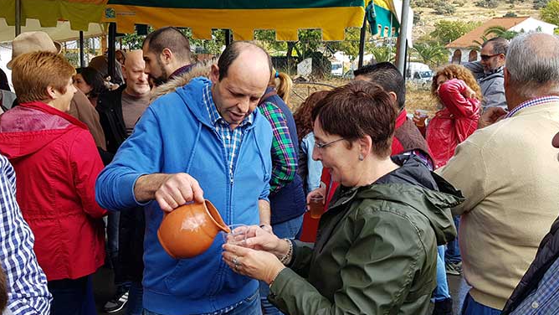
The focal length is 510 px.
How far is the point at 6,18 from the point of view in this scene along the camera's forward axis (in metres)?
7.46

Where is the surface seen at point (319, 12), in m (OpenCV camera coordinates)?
(0.44, -1.61, 5.60)

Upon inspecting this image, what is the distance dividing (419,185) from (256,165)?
724 millimetres

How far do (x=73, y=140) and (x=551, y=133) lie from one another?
225 centimetres

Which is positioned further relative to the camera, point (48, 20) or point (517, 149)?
point (48, 20)

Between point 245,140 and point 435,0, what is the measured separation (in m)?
80.5

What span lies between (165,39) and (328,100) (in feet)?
6.61

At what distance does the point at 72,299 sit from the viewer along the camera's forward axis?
278cm

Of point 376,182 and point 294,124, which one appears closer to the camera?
point 376,182

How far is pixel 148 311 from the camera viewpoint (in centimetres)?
205

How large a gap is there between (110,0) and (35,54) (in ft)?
13.1

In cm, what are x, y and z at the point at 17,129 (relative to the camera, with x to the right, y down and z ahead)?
(-130, -14, 258)

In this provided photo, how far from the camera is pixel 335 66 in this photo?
31.3m

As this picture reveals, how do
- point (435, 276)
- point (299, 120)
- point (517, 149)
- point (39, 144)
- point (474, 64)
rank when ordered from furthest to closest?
point (474, 64), point (299, 120), point (39, 144), point (517, 149), point (435, 276)

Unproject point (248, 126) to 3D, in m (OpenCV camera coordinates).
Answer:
(-0.13, -0.13, 2.11)

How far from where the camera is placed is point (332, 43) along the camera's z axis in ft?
112

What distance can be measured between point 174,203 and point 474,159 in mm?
1240

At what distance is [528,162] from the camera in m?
2.04

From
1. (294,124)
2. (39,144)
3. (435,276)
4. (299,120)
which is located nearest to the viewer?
(435,276)

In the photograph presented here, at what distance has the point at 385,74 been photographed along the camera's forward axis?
319cm

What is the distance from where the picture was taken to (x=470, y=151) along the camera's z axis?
2115 mm

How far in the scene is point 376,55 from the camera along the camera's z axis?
1015 inches

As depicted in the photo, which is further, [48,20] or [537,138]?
[48,20]
